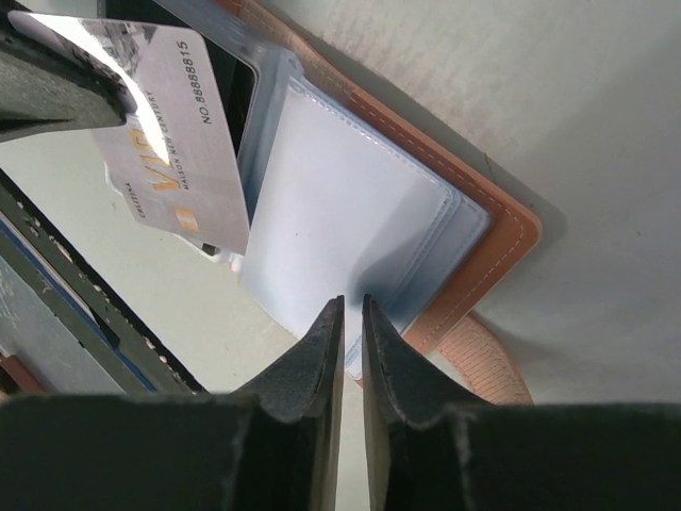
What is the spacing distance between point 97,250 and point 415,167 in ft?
0.796

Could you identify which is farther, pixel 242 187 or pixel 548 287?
pixel 242 187

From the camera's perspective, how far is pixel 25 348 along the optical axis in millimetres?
589

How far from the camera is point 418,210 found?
11.7cm

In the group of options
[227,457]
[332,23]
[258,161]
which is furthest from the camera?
[258,161]

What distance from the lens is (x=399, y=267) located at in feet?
0.427

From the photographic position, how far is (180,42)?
113mm

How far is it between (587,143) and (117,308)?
0.308 meters

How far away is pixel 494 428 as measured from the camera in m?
0.031

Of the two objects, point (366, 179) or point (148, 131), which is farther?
point (148, 131)

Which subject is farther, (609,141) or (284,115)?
(284,115)

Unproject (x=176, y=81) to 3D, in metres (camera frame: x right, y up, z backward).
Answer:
(-0.044, 0.046, -0.124)

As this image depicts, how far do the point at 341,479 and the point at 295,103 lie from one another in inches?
8.11

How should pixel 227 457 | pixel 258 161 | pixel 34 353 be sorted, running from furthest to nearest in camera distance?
1. pixel 34 353
2. pixel 258 161
3. pixel 227 457

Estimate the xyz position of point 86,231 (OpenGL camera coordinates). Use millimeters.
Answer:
(-153, 14, -282)

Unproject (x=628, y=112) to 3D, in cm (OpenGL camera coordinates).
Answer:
(5.6, 2.8, -8.7)

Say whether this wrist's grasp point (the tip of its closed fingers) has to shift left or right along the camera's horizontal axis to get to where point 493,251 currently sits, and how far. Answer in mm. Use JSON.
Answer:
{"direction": "right", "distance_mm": 34}

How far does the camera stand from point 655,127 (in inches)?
3.35

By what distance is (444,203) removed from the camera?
0.368ft

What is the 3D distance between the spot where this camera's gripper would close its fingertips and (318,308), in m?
0.016

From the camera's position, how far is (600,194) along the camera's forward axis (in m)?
0.097

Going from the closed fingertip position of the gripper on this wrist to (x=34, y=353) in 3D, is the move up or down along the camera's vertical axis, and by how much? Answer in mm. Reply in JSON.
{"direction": "down", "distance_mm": 104}

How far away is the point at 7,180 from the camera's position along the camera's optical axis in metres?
0.323

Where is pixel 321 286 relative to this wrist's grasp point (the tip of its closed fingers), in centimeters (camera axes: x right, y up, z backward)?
(-1.0, 0.7, -0.4)

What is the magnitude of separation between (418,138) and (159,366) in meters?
0.279

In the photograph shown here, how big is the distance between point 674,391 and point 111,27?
0.167m

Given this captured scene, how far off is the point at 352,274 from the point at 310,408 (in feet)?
0.255
